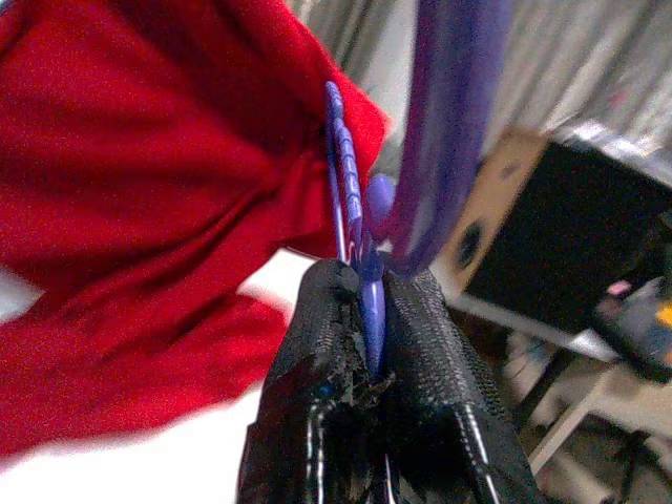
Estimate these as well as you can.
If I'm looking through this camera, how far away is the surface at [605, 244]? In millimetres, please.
approximately 829 millimetres
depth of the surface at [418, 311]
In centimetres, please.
approximately 6.9 centimetres
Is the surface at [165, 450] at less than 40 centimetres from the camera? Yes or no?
yes
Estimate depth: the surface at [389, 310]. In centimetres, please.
approximately 7.1 centimetres
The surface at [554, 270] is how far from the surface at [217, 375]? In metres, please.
approximately 0.797 metres
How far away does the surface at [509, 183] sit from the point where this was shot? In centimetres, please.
approximately 84.8 centimetres
